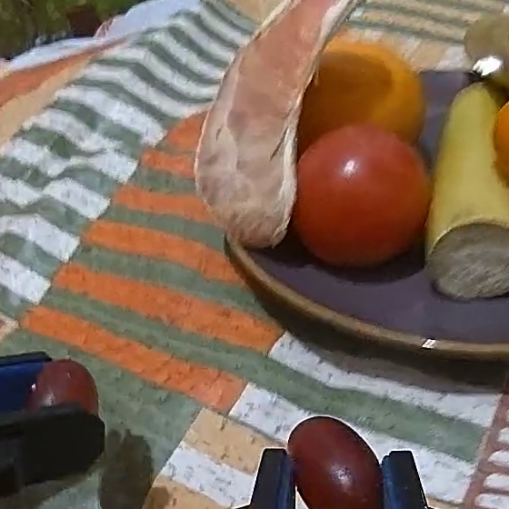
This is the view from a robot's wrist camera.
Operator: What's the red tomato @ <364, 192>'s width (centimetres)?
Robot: 4.2 centimetres
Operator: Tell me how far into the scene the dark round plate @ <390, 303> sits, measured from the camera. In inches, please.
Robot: 7.1 inches
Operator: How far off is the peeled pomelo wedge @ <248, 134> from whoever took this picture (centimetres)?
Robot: 17.7 centimetres
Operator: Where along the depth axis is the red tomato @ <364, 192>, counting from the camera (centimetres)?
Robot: 17.0 centimetres
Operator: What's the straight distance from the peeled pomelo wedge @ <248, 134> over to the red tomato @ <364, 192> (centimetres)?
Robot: 4.4 centimetres
